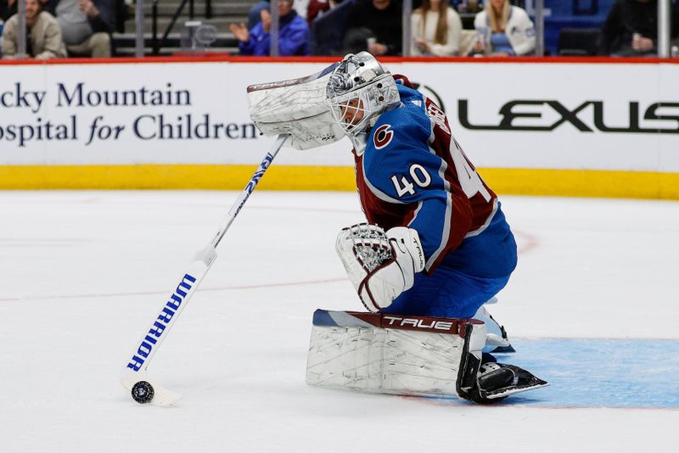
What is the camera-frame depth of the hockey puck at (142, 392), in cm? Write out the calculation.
Opposite edges: (130, 392), (155, 392)
True size parallel to the image plane ≈ 5.6 cm
Size in pixels = 155 − 130 = 25 px
Focal length ≈ 2520 px
Depth = focal length × true size / size in pixels = 2520 × 5.6 / 25 = 564.5 cm
